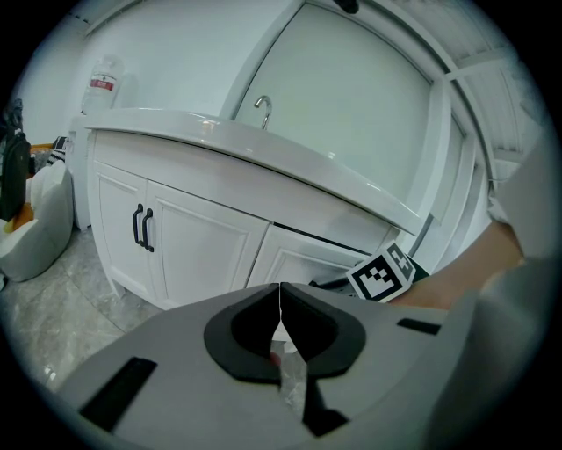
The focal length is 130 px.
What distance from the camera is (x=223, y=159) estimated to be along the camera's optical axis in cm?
21.8

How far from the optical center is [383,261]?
0.467 feet

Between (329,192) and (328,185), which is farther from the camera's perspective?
(329,192)

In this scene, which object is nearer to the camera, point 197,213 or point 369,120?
point 197,213

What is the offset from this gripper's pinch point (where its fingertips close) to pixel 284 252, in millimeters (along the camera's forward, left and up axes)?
(176, 0, -11)

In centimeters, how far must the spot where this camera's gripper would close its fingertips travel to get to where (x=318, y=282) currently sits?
25.2

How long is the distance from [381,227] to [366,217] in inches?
2.31

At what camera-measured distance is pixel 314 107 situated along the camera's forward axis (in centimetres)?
68.3

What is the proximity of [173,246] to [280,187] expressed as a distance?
295mm

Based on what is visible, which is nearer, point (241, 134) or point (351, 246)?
point (241, 134)

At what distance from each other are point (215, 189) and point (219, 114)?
630mm

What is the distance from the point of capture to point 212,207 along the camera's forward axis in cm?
24.7

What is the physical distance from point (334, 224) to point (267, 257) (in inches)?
6.37

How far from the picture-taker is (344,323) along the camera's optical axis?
0.160 feet

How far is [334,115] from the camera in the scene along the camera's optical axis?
2.317 feet

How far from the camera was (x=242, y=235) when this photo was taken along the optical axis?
27.0 centimetres

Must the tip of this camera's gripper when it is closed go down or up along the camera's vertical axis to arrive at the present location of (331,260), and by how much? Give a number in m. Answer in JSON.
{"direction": "down", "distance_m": 0.035}

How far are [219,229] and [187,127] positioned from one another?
20.0cm

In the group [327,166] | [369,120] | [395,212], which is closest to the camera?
[327,166]

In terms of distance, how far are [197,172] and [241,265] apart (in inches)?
8.75

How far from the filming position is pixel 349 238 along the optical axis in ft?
0.929

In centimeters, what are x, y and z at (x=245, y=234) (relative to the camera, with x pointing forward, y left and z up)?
(26.9, 7.2, -2.2)

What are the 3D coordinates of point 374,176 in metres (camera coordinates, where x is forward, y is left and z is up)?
(0.872, -0.735, 0.370)

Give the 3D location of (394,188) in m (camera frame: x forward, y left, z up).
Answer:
(0.921, -0.996, 0.306)

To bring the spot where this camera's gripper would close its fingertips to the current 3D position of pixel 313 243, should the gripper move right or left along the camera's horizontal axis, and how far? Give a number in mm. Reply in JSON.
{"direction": "right", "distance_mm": 65}

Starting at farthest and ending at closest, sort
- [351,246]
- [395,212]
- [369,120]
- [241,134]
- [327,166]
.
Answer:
[369,120] → [351,246] → [395,212] → [327,166] → [241,134]

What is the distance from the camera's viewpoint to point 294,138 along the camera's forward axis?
75.0cm
